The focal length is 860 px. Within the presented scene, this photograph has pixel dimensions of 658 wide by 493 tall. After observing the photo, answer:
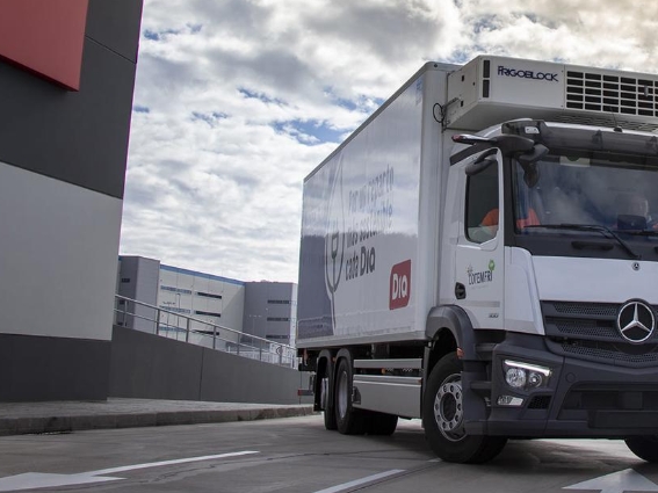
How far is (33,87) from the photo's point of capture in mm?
15356

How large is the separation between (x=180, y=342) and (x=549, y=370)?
16765 millimetres

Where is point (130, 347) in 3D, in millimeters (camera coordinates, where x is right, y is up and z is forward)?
(-4896, -2491, 21278)

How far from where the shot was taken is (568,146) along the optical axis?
7.88 metres

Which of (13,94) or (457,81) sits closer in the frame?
(457,81)

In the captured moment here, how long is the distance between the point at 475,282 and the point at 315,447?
135 inches

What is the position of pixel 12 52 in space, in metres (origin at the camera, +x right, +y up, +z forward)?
(-5.38, 3.29, 14.64)

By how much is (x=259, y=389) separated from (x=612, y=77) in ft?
66.6

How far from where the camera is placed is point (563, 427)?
24.1 ft

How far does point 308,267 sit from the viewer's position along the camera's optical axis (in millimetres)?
15094

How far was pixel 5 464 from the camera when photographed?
775 cm

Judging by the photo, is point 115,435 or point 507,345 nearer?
point 507,345

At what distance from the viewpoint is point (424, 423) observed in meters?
8.65

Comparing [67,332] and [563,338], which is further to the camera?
[67,332]

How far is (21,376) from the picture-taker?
50.3ft

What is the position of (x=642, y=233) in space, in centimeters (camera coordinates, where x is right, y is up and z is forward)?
(282, 11, 776)

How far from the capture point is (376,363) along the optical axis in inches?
423

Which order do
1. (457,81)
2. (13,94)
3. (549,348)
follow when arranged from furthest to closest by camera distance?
1. (13,94)
2. (457,81)
3. (549,348)

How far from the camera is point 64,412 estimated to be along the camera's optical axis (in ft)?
42.6

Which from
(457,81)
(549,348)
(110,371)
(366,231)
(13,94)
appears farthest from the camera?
(110,371)

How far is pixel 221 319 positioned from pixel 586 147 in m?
60.7

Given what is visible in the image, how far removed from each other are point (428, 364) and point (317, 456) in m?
1.56

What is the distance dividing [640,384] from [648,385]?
83mm
